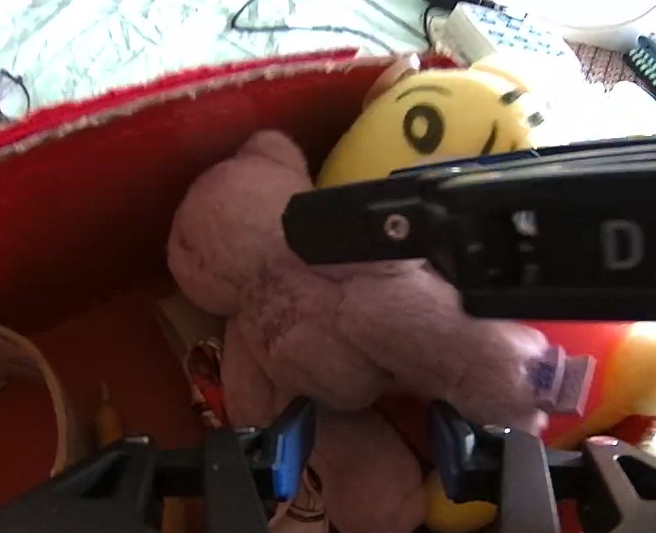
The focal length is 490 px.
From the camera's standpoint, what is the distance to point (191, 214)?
0.174 meters

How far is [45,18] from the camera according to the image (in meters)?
0.335

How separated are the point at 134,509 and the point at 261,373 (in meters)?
0.107

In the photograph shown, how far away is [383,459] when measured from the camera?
0.160 metres

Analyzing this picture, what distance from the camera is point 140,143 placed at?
0.160 m

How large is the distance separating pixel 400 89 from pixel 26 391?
0.218 metres

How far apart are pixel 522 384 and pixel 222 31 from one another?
14.90 inches

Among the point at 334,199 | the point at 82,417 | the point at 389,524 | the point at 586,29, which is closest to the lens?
the point at 334,199

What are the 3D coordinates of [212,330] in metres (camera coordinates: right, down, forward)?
(-0.051, 0.028, 0.212)

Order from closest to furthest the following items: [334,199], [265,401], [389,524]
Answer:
[334,199]
[389,524]
[265,401]

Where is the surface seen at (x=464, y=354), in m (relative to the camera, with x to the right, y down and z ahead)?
(0.039, 0.025, 0.135)

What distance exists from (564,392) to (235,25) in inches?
15.58

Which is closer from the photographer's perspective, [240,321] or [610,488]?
[610,488]

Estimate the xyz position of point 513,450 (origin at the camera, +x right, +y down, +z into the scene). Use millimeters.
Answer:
(36, 36, 87)

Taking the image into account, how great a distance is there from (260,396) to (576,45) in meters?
1.144

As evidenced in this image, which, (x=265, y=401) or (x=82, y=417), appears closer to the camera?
(x=265, y=401)

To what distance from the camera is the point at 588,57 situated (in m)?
0.958

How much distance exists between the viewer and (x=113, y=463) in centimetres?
8.6

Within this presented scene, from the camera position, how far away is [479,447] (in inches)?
3.94

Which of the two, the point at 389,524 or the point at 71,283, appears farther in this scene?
the point at 71,283

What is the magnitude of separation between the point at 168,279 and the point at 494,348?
0.570 ft

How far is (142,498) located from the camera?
2.81 inches

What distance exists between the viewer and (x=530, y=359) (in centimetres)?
13.3
